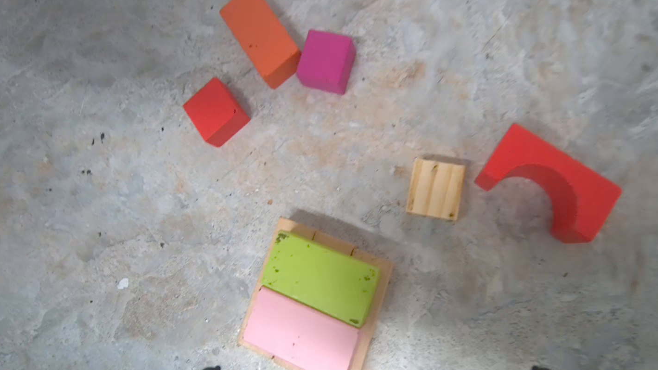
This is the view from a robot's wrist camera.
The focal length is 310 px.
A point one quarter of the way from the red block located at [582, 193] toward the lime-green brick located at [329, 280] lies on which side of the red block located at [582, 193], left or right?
left

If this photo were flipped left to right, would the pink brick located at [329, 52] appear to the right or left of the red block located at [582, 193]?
right

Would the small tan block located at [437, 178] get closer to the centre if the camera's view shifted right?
yes

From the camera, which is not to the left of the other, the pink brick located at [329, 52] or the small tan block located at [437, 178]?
the small tan block

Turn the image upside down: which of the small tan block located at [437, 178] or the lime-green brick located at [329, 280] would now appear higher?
the lime-green brick

